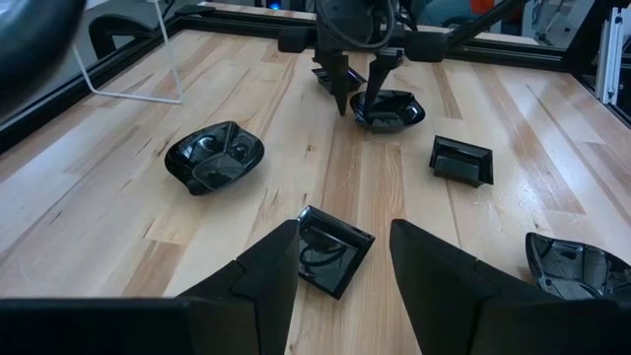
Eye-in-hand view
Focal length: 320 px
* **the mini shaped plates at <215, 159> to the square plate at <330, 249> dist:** 14 cm.
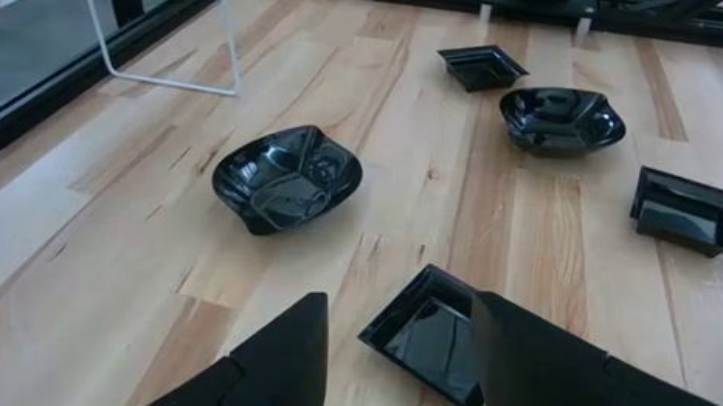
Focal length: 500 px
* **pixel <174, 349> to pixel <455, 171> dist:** 22 cm.
